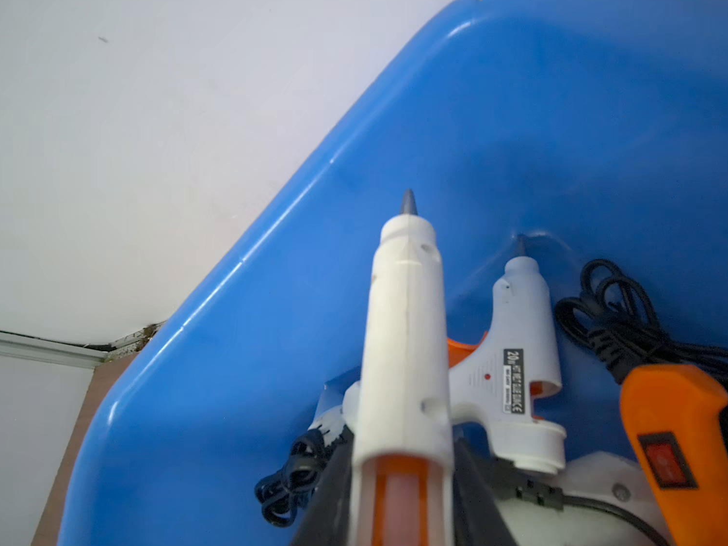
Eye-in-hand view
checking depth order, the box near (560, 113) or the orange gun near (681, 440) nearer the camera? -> The orange gun is in front.
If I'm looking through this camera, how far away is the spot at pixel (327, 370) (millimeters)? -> 220 millimeters or so.
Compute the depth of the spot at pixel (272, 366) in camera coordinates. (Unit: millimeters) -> Depth: 202 millimeters.
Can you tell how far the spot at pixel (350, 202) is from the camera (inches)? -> Looks like 6.0 inches.
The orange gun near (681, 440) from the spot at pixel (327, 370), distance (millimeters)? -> Somewhere around 176 millimeters.
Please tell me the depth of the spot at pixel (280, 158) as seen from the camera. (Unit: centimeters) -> The depth is 20.1 centimeters.
